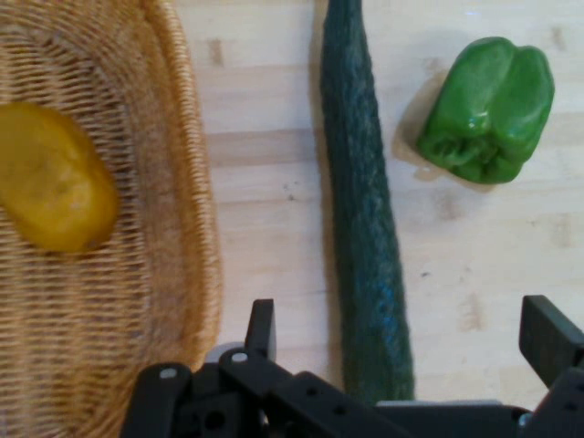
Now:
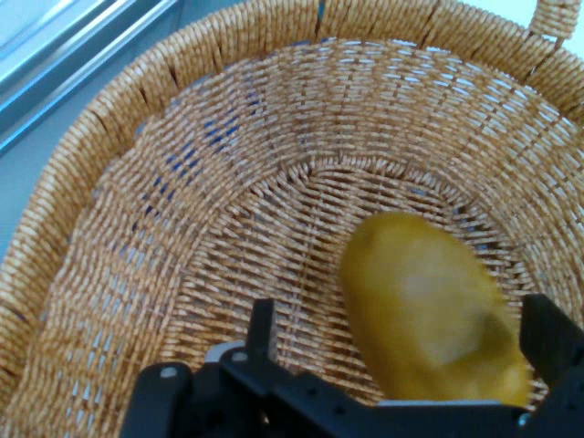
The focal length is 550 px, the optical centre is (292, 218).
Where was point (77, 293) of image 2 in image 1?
out of view
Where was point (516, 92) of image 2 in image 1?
out of view
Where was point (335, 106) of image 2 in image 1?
out of view
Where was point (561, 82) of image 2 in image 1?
out of view
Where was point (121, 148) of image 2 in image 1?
out of view
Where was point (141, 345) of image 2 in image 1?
out of view
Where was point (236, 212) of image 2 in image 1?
out of view
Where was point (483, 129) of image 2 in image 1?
out of view
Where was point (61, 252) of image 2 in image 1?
out of view
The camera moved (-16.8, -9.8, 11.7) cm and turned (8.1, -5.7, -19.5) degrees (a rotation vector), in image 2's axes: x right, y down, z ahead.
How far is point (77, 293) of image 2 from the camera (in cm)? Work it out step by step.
Match in image 1: out of view, so can't triangulate
Depth by eye ≈ 21.2 cm
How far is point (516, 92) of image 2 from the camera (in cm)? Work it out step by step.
Match in image 1: out of view, so can't triangulate
Depth by eye ≈ 25.2 cm
